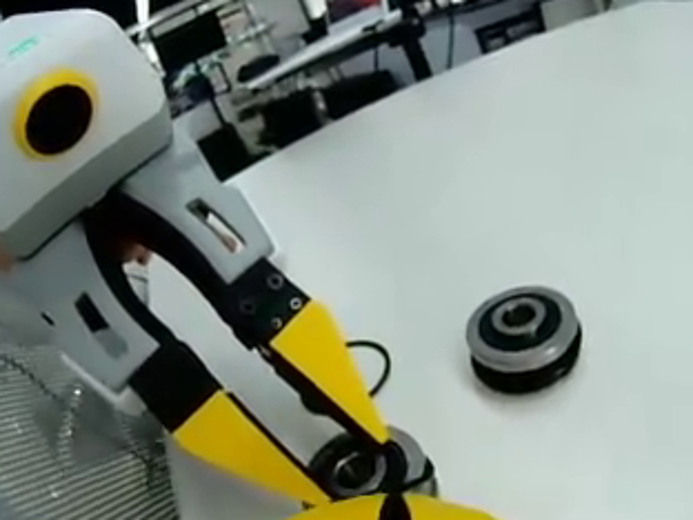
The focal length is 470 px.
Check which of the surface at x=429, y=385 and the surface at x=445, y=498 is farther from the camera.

the surface at x=429, y=385

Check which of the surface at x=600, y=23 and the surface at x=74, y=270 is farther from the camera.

the surface at x=600, y=23

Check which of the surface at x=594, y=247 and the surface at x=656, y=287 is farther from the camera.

the surface at x=594, y=247

